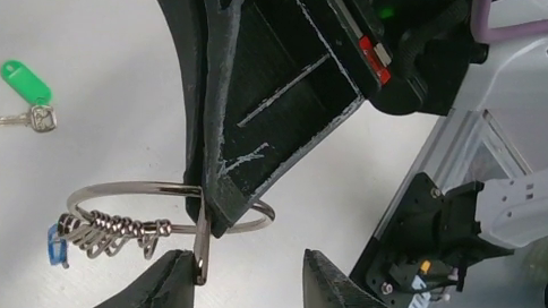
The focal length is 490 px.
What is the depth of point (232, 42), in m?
0.18
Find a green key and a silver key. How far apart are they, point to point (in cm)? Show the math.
Green key: pixel (17, 74), depth ~ 42.7 cm
Silver key: pixel (36, 117), depth ~ 43.4 cm
Offset across the image ~ 3.9 cm
Depth offset = 43.4 - 42.7 = 0.7 cm
Total distance = sqrt(offset across the image**2 + depth offset**2) = sqrt(3.9**2 + 0.7**2) = 4.0 cm
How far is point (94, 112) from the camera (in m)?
0.46
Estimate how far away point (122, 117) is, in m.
0.48
